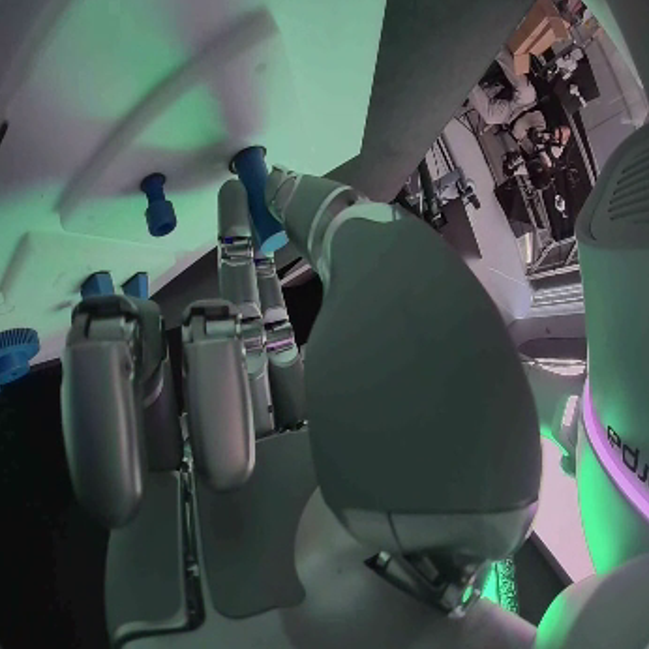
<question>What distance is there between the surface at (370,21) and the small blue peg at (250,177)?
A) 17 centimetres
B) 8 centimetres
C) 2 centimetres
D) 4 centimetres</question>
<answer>B</answer>
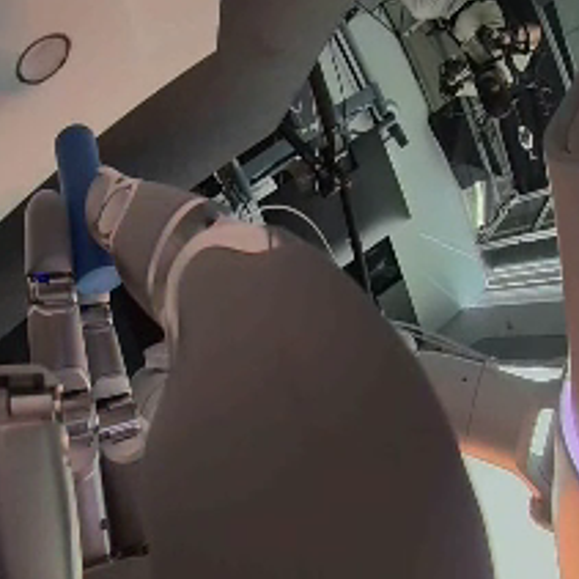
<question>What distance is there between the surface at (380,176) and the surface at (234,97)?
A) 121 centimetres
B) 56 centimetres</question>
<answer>A</answer>
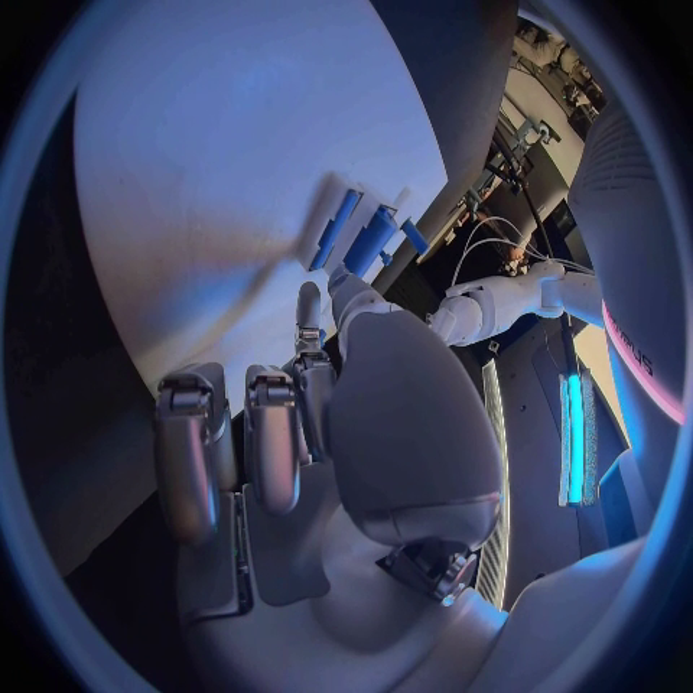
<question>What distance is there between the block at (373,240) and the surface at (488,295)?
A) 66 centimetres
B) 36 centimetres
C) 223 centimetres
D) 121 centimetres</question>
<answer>B</answer>
